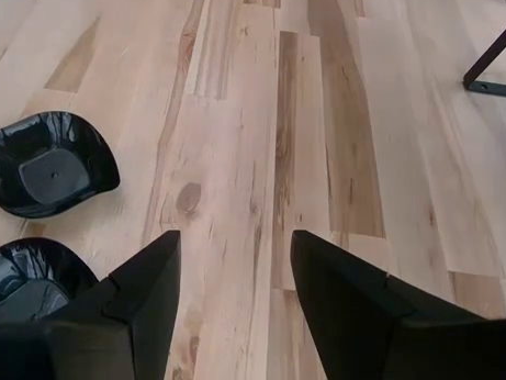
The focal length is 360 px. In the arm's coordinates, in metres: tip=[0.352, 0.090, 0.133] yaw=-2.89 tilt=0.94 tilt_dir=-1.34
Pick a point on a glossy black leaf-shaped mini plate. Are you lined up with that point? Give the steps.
Glossy black leaf-shaped mini plate: pixel (45, 161)
Going straight down, the gripper lands at: (217, 333)
Gap right in the image ≈ -0.134 m
Gap up in the image ≈ 0.121 m
Image right, in the arm's axes = (cos(yaw), sin(yaw)) = (cos(-2.89), sin(-2.89)) = (-0.969, -0.249)
Image up, in the arm's axes = (-sin(yaw), cos(yaw)) = (0.249, -0.969)
Move = gap right × image right + gap up × image up = -0.134 × (-0.969, -0.249) + 0.121 × (0.249, -0.969) = (0.160, -0.084) m
Goal = tip + move = (0.352, 0.090) + (0.160, -0.084) = (0.512, 0.006) m
Length of the move = √(0.160² + (-0.084)²) = 0.181 m
Lined up (within 0.02 m)? 0.181 ≥ 0.02, so no
